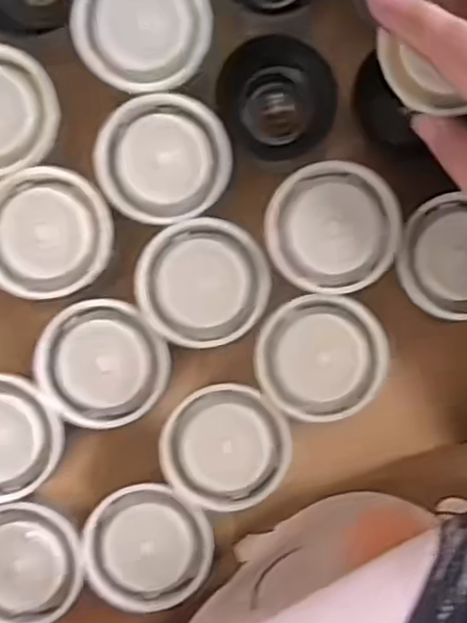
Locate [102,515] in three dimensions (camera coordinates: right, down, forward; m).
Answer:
(-0.065, 0.104, 0.341)

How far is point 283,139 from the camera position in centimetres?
36.9

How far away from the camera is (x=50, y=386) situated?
0.34 meters

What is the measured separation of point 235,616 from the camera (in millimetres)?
311

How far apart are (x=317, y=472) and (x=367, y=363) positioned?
0.257 feet

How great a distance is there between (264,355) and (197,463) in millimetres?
64

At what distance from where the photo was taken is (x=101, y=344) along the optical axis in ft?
1.12

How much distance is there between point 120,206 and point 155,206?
19mm

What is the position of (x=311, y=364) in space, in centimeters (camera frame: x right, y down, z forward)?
(3.9, 2.7, 32.5)

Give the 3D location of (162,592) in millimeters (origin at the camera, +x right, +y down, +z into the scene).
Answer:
(-35, 144, 339)

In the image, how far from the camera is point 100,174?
0.35m

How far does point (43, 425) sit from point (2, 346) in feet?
0.23

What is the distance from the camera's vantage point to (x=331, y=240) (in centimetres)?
33.4

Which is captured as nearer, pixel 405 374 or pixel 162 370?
pixel 162 370

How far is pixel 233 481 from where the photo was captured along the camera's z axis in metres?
0.34

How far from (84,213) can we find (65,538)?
16.1 centimetres

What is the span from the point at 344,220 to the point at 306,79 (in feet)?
0.28

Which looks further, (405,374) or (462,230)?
(405,374)

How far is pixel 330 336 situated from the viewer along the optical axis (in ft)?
1.08

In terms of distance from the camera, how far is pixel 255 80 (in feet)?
1.19
